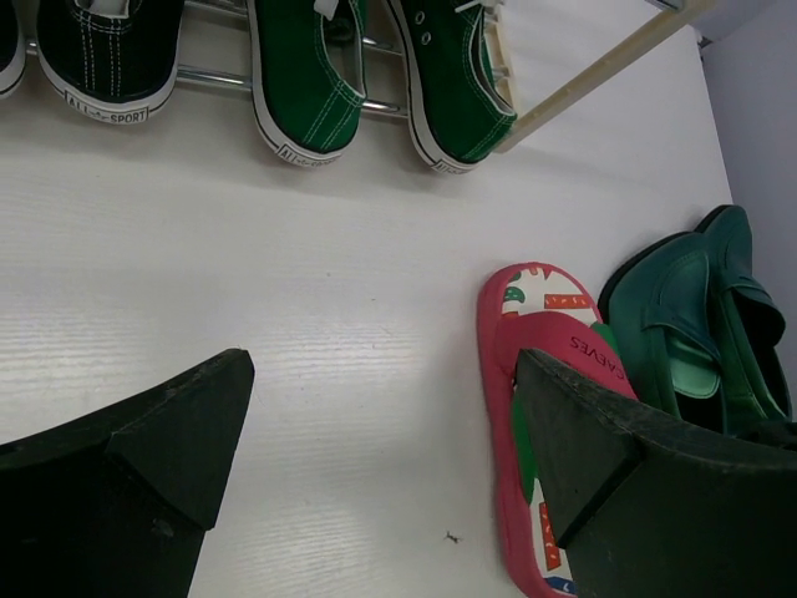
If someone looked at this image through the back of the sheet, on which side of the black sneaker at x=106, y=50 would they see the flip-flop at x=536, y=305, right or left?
left
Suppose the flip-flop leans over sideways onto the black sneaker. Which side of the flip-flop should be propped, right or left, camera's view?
left
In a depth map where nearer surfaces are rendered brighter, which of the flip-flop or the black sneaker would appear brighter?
the black sneaker
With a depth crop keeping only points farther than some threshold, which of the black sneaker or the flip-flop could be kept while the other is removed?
the flip-flop
